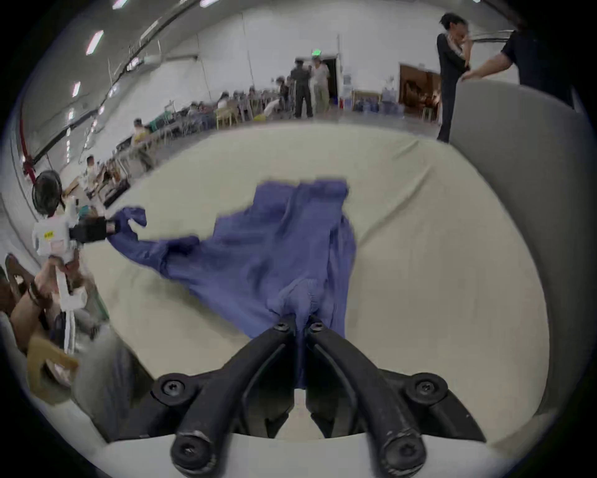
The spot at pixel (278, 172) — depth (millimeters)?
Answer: The distance from the camera to the spot at pixel (278, 172) is 560 mm.
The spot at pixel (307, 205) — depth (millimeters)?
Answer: The distance from the camera to the spot at pixel (307, 205) is 383 mm.
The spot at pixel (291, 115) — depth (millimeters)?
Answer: The distance from the camera to the spot at pixel (291, 115) is 3955 mm.
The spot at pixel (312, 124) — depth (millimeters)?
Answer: The distance from the camera to the spot at pixel (312, 124) is 1107 mm.
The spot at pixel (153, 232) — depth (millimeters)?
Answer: The distance from the camera to the spot at pixel (153, 232) is 421 mm.
